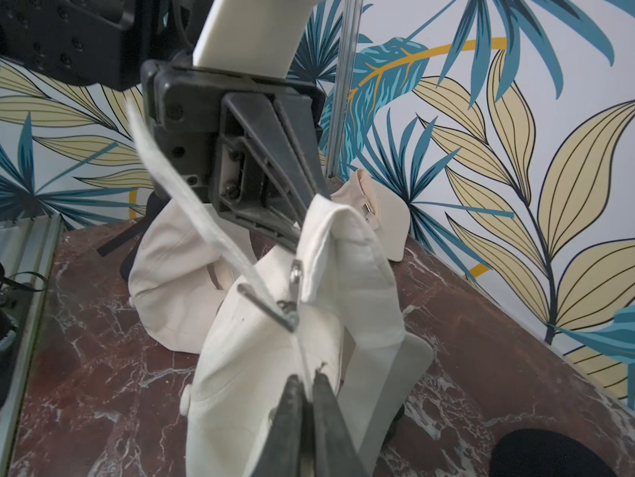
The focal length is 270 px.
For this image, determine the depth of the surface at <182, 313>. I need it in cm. approx. 39.3 centimetres
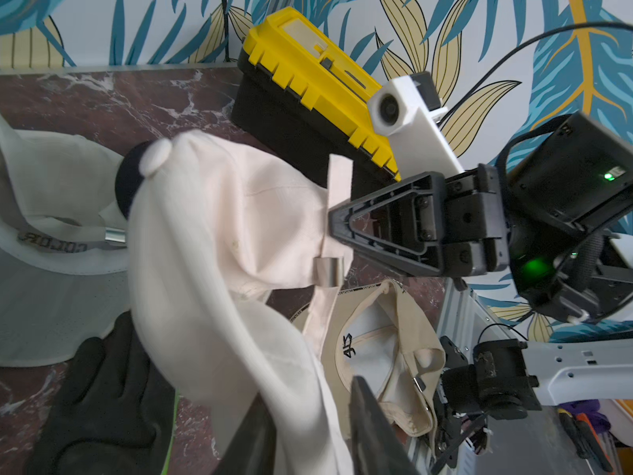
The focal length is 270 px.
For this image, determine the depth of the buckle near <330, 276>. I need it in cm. approx. 15.3 centimetres
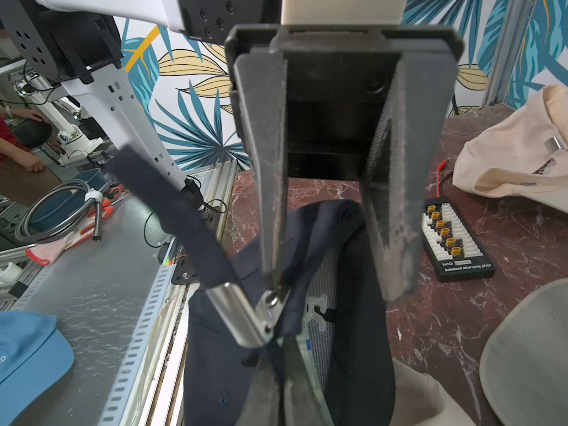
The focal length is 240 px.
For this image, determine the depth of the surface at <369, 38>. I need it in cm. approx. 9.4 centimetres
